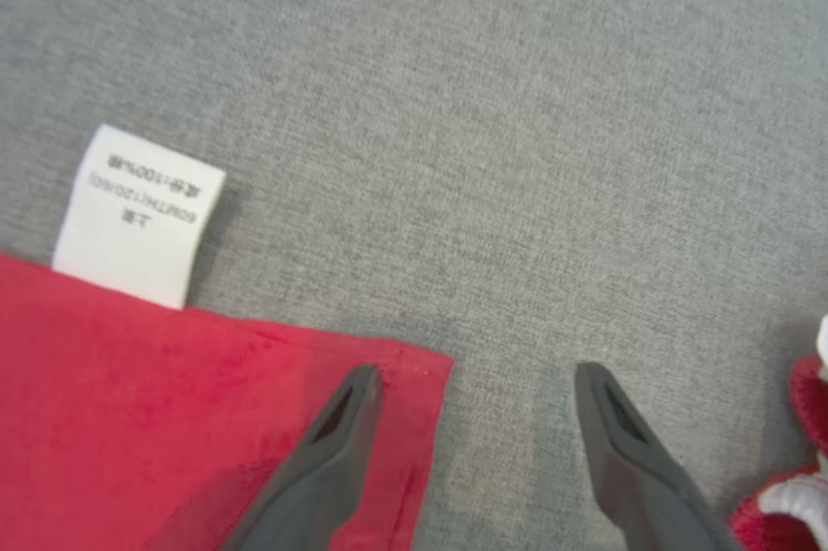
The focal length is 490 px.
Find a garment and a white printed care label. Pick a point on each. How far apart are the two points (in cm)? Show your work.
Garment: pixel (65, 422), depth ≈ 9.8 cm
White printed care label: pixel (144, 190), depth ≈ 9.5 cm
Gap across the image ≈ 5.0 cm
Depth gap = 9.8 − 9.5 = 0.3 cm
Straight-line distance = √(gap across the image² + depth gap²) = √(5.0² + 0.3²) = 5.0 cm
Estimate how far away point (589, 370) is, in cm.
10.4
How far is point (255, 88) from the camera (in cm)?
11.2
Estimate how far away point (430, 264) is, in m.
0.119
